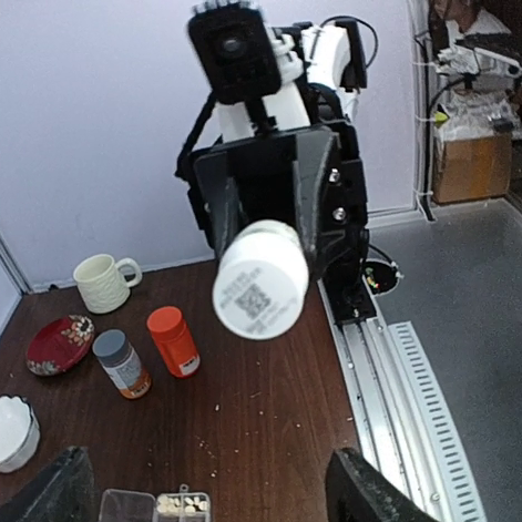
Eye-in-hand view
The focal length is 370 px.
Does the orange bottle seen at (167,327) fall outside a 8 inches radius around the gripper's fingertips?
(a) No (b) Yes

(b) Yes

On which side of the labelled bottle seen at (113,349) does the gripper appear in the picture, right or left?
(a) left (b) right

(b) right

